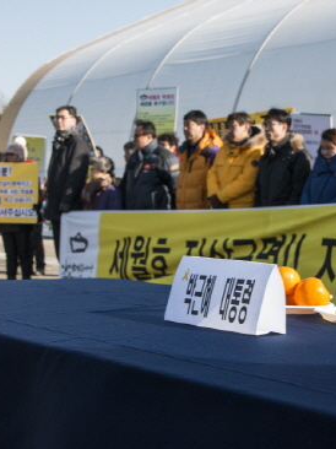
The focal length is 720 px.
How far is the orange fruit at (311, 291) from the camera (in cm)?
221.8
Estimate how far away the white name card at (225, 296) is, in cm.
190.4
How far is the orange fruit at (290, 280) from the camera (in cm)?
229.5
